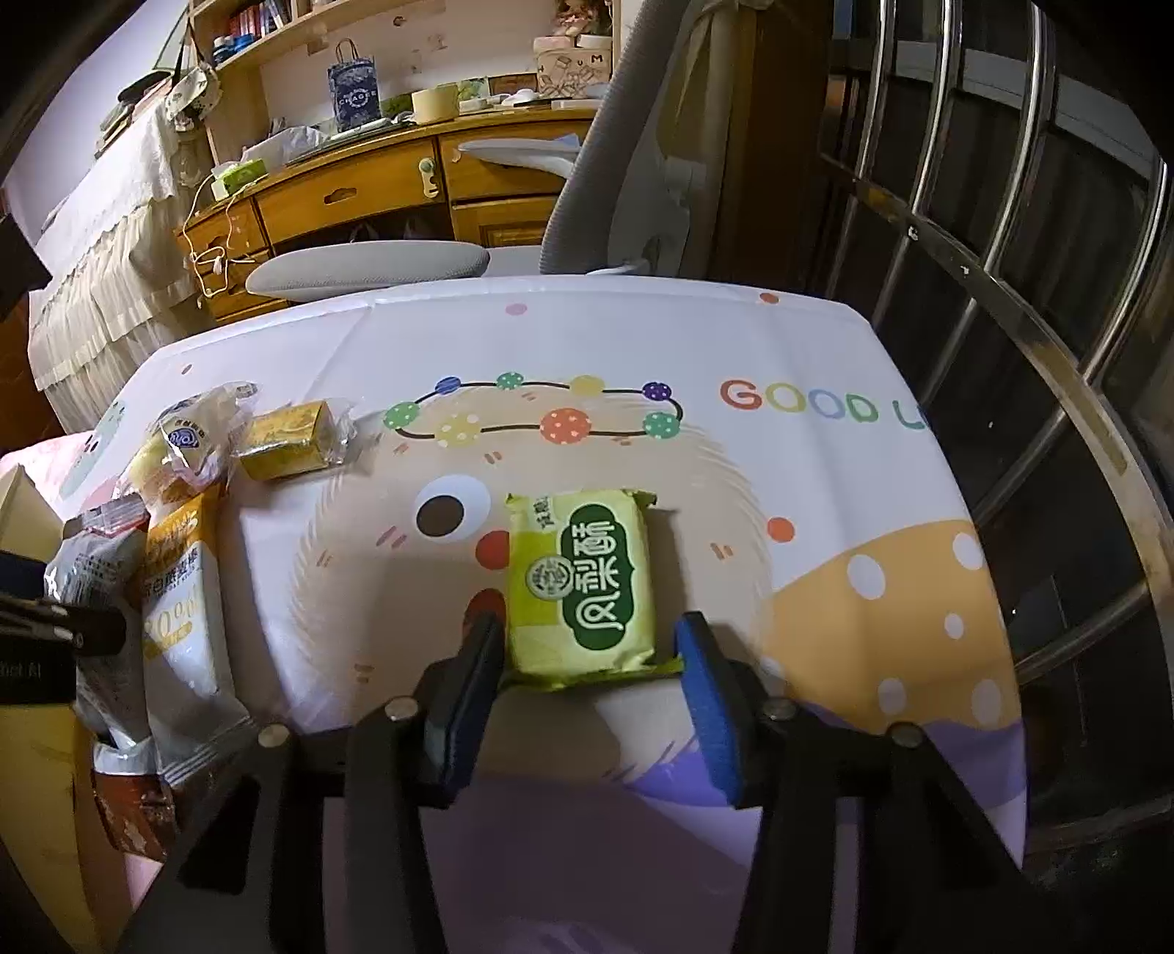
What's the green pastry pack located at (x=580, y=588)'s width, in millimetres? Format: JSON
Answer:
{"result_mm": 40}
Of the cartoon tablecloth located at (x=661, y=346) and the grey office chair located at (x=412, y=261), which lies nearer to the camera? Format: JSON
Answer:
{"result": "cartoon tablecloth"}
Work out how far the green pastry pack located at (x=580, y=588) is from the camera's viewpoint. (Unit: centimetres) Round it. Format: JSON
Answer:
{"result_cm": 12}
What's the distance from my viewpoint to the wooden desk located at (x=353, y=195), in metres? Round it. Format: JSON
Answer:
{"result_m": 0.69}
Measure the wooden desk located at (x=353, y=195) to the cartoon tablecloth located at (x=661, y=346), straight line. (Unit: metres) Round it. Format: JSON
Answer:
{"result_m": 0.92}
